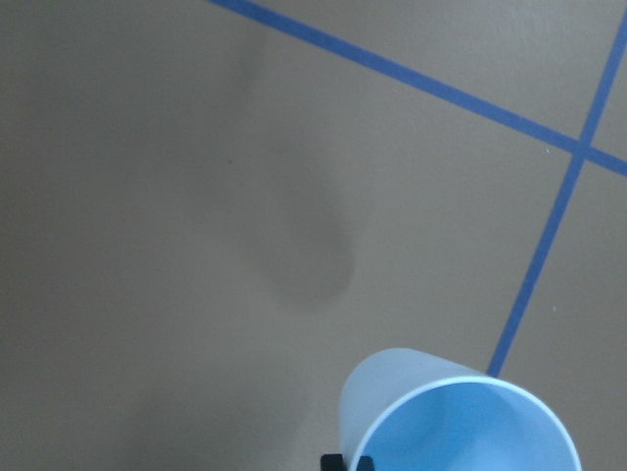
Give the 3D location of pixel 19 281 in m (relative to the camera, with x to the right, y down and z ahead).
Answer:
(-0.179, 0.026, 0.276)

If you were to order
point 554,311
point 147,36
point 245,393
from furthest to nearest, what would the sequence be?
point 554,311 → point 245,393 → point 147,36

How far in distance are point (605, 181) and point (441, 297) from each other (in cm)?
14.2

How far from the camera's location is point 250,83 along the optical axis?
28.2cm

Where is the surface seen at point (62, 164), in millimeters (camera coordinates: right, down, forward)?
(-151, -44, 273)

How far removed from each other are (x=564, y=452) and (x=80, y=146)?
29.0cm

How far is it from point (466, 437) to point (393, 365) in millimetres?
45

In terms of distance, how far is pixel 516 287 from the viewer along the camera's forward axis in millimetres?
315

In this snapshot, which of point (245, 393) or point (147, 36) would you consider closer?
point (147, 36)

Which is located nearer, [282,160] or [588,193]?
[282,160]

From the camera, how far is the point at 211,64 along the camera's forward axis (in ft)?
0.913

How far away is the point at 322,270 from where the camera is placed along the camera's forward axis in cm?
29.8

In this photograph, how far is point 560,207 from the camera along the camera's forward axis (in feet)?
1.029

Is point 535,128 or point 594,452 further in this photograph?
point 594,452

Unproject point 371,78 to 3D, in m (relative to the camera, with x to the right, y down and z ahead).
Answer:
(0.037, -0.102, 0.291)

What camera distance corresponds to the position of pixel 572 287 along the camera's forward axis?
0.320m

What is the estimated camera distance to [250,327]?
296 mm

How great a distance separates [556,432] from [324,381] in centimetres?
16.0

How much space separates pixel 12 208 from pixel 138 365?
0.400 ft

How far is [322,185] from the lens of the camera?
0.293m

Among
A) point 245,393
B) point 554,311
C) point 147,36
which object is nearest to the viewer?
point 147,36

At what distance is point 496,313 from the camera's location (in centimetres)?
31.5

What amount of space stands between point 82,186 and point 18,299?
80 millimetres
